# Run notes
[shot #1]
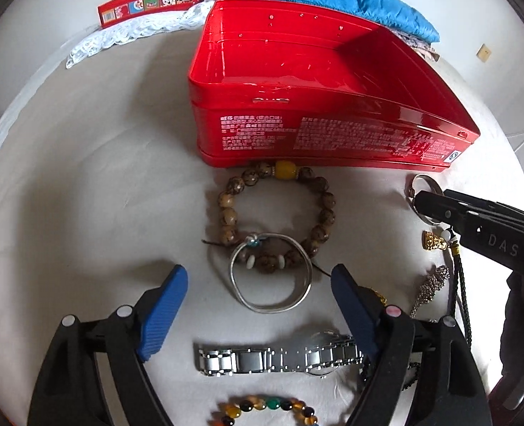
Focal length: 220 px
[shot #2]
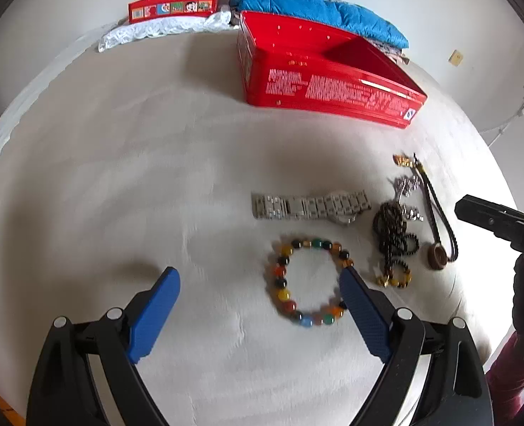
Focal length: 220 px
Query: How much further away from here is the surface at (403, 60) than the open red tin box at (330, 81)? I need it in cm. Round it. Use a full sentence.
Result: The additional distance from the camera to the surface at (403, 60), beyond the open red tin box at (330, 81), is 24 cm.
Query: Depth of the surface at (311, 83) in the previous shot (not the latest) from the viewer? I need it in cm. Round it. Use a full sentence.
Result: Judging by eye, the surface at (311, 83) in the previous shot (not the latest) is 20 cm from the camera.
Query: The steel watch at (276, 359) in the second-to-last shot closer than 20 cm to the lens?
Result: Yes.
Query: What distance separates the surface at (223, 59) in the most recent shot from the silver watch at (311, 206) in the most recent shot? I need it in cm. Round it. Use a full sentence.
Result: Measured in 3D, the distance from the surface at (223, 59) in the most recent shot to the silver watch at (311, 206) in the most recent shot is 26 cm.
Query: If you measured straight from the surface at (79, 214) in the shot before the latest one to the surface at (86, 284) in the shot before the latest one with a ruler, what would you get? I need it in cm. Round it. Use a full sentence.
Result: The vector from the surface at (79, 214) in the shot before the latest one to the surface at (86, 284) in the shot before the latest one has a length of 5 cm.
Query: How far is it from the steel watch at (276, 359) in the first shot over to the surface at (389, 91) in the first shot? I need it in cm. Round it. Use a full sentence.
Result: The real-world distance between the steel watch at (276, 359) in the first shot and the surface at (389, 91) in the first shot is approximately 32 cm.
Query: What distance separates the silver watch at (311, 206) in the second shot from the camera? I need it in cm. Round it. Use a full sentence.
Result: The distance between the lens and the silver watch at (311, 206) in the second shot is 17 cm.
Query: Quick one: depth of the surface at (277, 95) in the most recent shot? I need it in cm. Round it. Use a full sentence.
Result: From the lens, the surface at (277, 95) in the most recent shot is about 21 cm away.
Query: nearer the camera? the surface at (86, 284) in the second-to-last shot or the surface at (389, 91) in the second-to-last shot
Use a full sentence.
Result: Comparing how far the surface at (86, 284) in the second-to-last shot and the surface at (389, 91) in the second-to-last shot are from the camera, the nearer is the surface at (86, 284) in the second-to-last shot.
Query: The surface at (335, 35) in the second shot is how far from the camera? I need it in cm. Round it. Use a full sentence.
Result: The distance from the camera to the surface at (335, 35) in the second shot is 31 cm.
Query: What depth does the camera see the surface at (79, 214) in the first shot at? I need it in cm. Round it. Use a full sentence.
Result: Judging by eye, the surface at (79, 214) in the first shot is 12 cm from the camera.
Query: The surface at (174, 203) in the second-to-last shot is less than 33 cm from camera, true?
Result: Yes.
